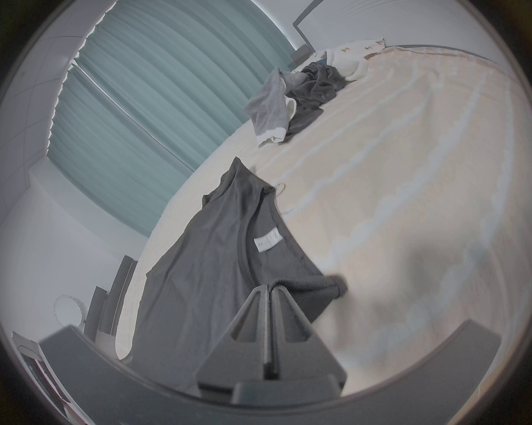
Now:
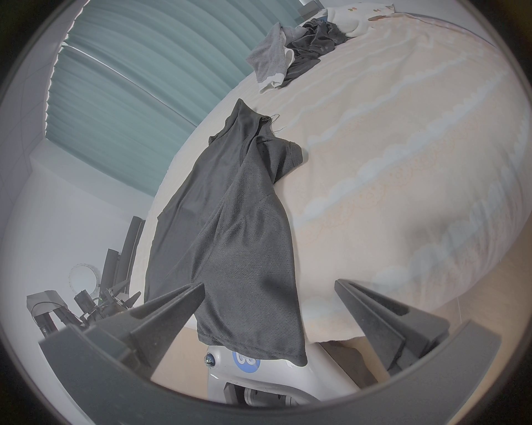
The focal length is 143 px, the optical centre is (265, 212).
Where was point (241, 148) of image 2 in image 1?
[239, 228]
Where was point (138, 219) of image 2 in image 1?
[130, 259]
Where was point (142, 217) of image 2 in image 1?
[133, 257]
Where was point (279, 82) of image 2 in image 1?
[280, 138]
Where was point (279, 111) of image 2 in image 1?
[285, 179]
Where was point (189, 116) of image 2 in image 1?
[187, 160]
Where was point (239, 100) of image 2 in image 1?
[236, 159]
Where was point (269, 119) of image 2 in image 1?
[273, 190]
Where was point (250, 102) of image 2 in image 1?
[248, 158]
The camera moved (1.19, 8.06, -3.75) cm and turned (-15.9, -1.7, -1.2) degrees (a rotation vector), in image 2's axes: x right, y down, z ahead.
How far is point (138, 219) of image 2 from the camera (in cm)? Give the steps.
Match in image 1: (130, 259)
Lens distortion: too large to triangulate
Depth by eye ≈ 185.2 cm
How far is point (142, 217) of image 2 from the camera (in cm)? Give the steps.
Match in image 1: (133, 257)
Lens distortion: too large to triangulate
Depth by eye ≈ 194.0 cm
